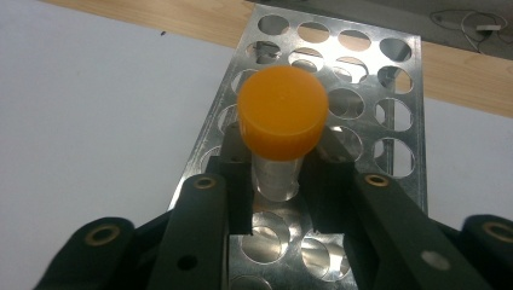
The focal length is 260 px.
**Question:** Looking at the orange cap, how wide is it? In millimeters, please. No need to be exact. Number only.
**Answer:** 17

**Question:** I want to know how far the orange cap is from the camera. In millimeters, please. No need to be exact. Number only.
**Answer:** 52

